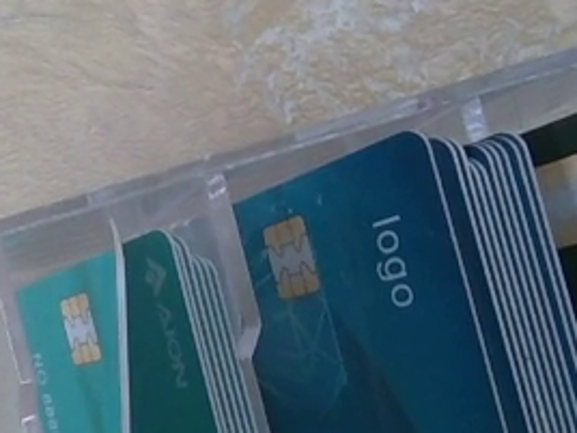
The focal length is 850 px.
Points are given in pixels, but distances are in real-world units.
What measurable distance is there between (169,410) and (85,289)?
2.8 cm

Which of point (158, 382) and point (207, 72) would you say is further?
point (207, 72)

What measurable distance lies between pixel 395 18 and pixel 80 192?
7.0cm

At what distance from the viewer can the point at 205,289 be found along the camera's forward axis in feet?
0.376

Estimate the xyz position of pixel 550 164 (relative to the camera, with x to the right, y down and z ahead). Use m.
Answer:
(0.032, -0.006, 0.114)

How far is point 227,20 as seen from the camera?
0.171 metres

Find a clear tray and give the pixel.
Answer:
(97,231)

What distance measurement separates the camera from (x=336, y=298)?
0.115 m

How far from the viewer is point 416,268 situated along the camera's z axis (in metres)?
0.108

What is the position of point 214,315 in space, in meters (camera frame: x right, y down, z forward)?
(-0.010, 0.013, 0.114)

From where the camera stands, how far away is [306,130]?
0.554 feet

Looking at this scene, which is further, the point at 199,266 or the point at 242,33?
the point at 242,33

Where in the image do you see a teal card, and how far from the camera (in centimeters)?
[184, 414], 11.5 centimeters

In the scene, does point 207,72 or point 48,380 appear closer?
point 48,380

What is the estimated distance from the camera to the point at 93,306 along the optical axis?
0.430 feet

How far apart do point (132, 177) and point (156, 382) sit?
58mm

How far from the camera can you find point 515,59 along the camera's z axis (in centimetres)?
17.6

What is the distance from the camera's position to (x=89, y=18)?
16.8 cm

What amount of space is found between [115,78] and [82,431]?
72 millimetres
